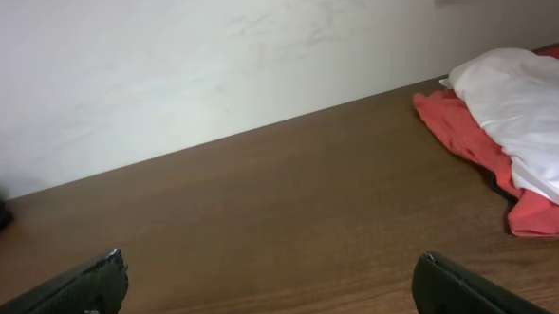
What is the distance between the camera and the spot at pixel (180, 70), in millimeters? 563 mm, roughly.
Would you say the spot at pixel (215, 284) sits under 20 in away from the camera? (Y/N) Y
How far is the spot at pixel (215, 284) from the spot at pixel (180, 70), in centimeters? That's roughly 40.0 cm.
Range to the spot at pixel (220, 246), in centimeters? 36.2 cm.
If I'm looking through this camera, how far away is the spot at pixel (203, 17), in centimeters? I'd estimate 52.4 cm.
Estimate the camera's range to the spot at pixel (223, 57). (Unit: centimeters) That's 55.9 cm.
